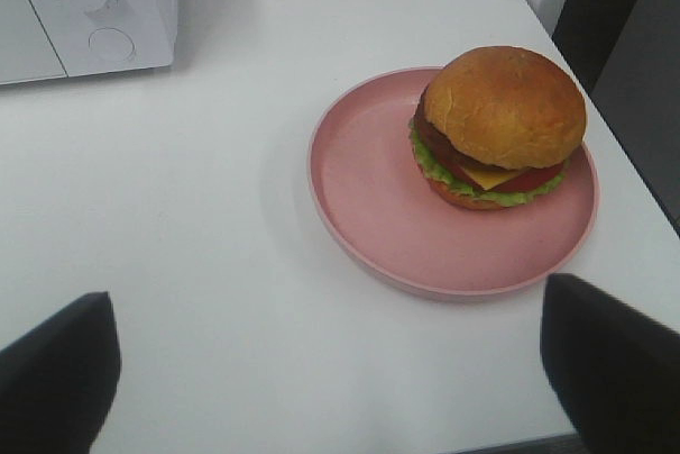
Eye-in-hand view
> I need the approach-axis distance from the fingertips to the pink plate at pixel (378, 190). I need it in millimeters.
289
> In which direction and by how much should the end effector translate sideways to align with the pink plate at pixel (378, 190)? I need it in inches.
right: 2.0
